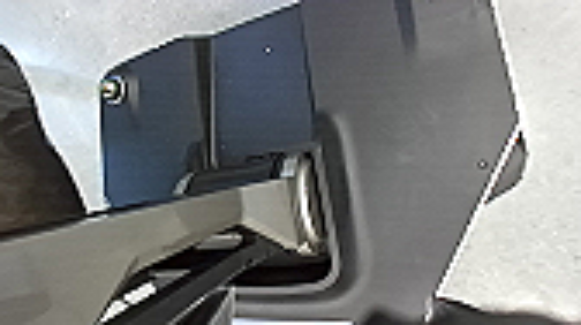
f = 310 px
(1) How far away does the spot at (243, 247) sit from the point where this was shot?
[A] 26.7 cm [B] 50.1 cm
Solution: A
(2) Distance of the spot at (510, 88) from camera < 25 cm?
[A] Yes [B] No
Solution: B
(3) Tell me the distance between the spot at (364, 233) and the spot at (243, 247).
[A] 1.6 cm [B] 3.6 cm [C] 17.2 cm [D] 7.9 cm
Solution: C
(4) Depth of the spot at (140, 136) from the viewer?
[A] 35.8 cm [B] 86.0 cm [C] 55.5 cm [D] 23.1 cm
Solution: C
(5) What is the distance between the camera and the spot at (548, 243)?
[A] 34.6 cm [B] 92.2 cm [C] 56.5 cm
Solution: C
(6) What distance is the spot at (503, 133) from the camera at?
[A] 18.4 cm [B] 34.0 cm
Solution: B
